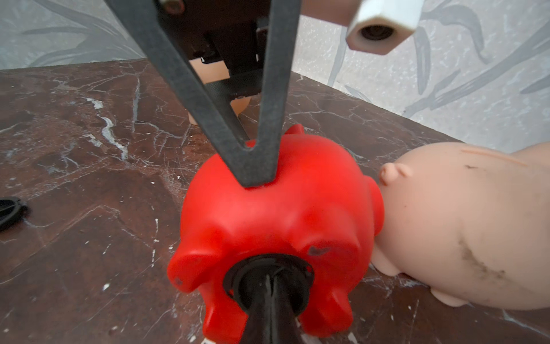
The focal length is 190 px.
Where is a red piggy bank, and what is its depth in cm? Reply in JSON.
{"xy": [312, 216], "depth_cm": 7.8}
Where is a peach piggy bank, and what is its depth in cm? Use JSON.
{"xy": [465, 235], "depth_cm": 11.1}
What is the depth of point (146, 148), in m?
0.248
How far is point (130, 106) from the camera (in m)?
0.320
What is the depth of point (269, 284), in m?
0.085
